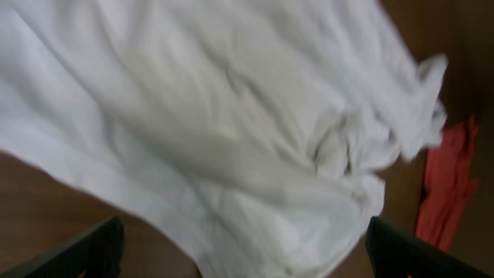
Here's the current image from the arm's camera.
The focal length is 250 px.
To line up with the white cloth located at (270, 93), the gripper must shift right.
The white cloth appears at a camera distance of 8.9 in.
In this camera frame, the fingers aim at the white cloth once they move up.
